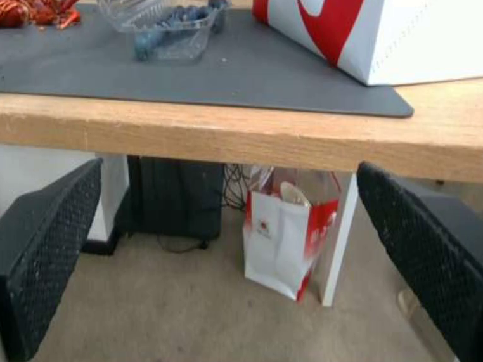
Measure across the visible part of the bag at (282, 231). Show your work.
Physical size ≈ 27.7 cm
Edge pixels: (243, 226), (325, 238)
Size in the image = √((325 - 243)² + (238 - 226)²) = 83 px
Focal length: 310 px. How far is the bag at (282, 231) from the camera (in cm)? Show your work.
Distance = focal length · physical size / size in the image = 310 · 27.7 / 83 = 103.5 cm
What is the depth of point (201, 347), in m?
1.004
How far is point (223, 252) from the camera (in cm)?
127.3
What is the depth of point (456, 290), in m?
0.075
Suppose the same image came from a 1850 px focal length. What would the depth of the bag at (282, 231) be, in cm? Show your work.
Distance = focal length · physical size / size in the image = 1850 · 27.7 / 83 = 617.4 cm
